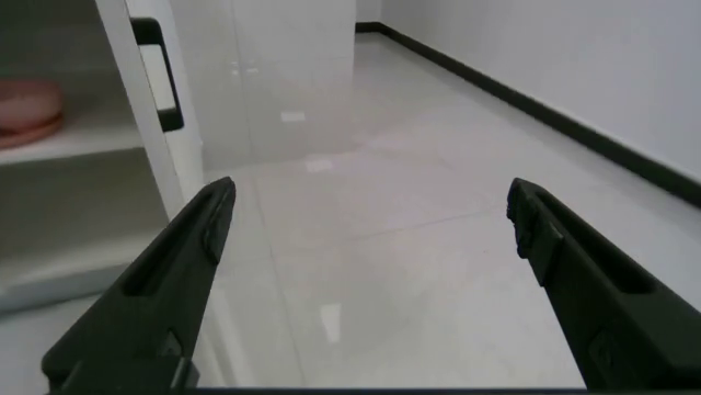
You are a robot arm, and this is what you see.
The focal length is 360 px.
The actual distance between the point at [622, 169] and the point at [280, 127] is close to one hundred thirty-three centimetres.
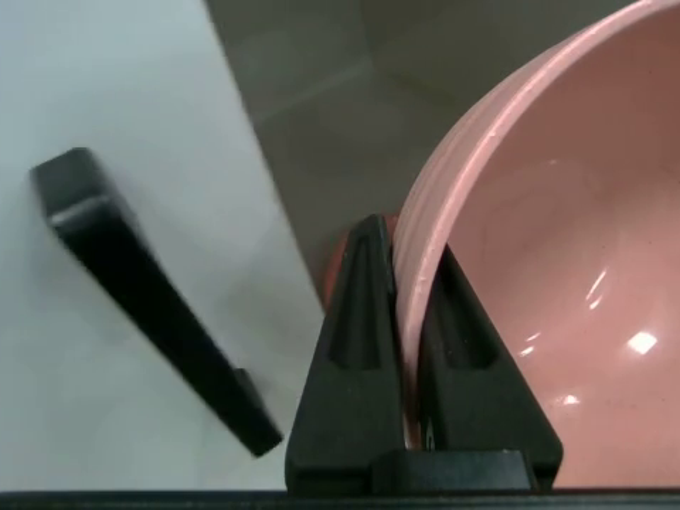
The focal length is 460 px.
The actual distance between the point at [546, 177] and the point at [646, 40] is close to four centimetres.
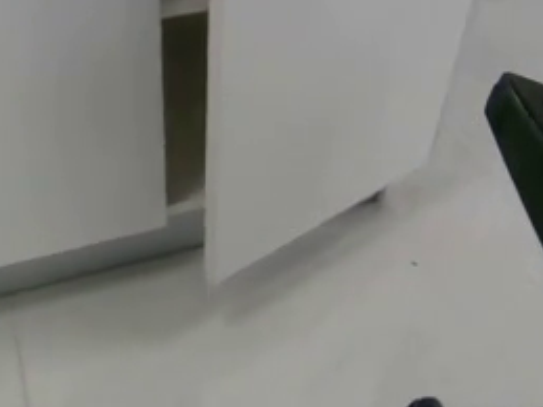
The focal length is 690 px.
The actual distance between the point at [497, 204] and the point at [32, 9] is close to seventy-seven centimetres.
